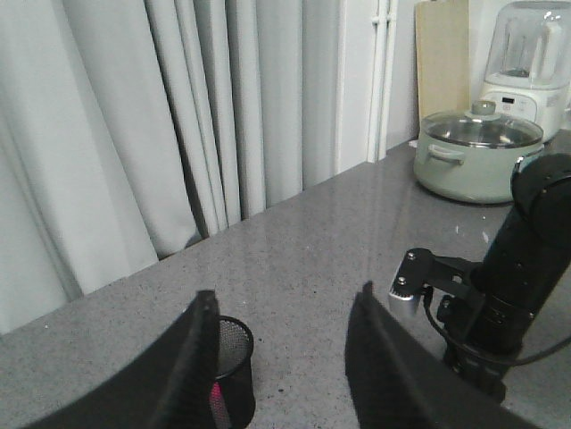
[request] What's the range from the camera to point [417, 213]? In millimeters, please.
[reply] 874 millimeters
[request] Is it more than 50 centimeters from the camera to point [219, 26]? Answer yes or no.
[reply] Yes
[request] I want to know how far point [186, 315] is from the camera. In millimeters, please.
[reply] 96 millimeters
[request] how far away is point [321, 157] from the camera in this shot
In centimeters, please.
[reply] 100.7 centimeters
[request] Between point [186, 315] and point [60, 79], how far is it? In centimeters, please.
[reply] 55.1 centimeters
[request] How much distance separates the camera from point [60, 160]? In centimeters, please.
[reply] 58.7 centimeters
